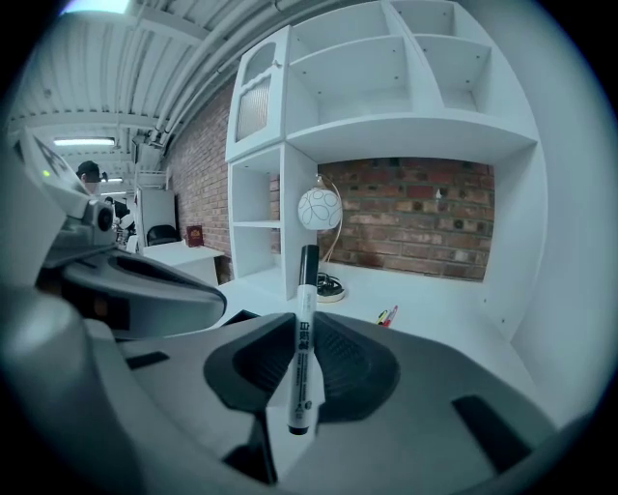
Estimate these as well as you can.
### The black cap at (309,264) is how far from the camera?
a: 5 centimeters
b: 13 centimeters
c: 21 centimeters
d: 8 centimeters
b: 13 centimeters

### distance from camera to the brick wall at (426,217)?
a: 47 centimeters
b: 89 centimeters
a: 47 centimeters

### From the black cap at (309,264), how far is the brick wall at (426,217)?
a: 328 centimeters
b: 58 centimeters
c: 103 centimeters
d: 184 centimeters
b: 58 centimeters

### For this image, is the spot at pixel (323,171) less than 100 centimeters away from the camera?
a: Yes
b: No
a: Yes

### If you stretched a string from the spot at pixel (270,112) straight to the spot at pixel (299,172), how long would it be?
a: 13 centimeters
b: 22 centimeters
b: 22 centimeters

